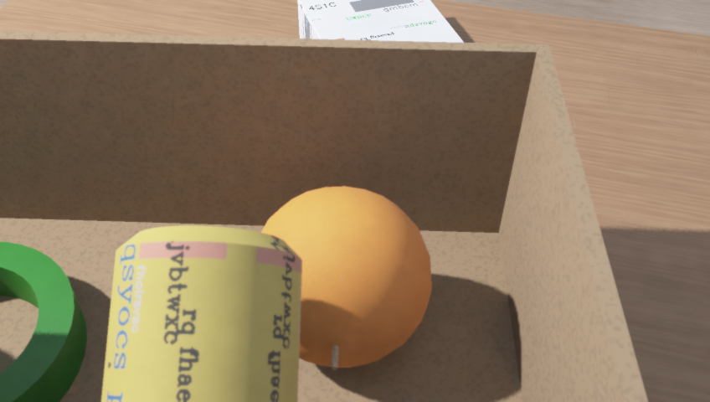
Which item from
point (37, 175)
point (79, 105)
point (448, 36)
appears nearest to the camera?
point (79, 105)

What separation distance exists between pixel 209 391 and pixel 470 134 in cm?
19.6

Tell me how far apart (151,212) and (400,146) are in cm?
14.4

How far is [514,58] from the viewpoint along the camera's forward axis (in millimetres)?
326

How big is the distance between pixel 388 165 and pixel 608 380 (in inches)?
7.19

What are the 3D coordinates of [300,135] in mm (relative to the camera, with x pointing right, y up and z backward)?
(-27, 32, -362)

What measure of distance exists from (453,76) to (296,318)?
0.485 ft

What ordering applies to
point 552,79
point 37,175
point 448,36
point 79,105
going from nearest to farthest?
point 552,79, point 79,105, point 37,175, point 448,36

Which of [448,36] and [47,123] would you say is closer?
[47,123]

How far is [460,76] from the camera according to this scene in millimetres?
334

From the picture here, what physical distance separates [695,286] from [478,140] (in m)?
0.14

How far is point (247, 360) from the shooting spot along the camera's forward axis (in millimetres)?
219

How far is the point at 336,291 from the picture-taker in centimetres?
29.0

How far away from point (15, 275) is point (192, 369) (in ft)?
0.60

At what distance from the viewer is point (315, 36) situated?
498 mm

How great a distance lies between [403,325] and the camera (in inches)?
12.05

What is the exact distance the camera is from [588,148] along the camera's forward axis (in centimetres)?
46.2

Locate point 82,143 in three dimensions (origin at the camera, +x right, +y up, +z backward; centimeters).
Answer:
(-13.8, 2.9, -37.1)

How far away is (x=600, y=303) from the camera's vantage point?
225 mm

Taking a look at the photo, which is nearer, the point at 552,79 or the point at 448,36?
the point at 552,79

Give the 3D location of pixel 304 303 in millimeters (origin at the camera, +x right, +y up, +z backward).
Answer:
(-20, -41, -293)

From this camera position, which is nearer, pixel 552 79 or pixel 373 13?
pixel 552 79

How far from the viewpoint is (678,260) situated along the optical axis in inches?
15.60
